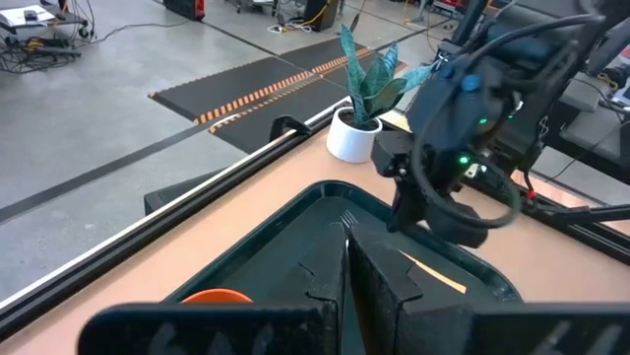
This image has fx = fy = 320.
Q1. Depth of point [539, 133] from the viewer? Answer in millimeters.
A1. 563 millimeters

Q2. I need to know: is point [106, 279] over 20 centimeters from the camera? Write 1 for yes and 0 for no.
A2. 1

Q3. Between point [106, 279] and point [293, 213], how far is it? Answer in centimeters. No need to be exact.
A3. 26 centimeters

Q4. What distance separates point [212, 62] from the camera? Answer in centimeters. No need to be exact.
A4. 304 centimeters

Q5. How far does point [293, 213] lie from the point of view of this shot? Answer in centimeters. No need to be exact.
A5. 50 centimeters

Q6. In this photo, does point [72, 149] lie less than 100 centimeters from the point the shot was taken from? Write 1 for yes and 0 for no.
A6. 0

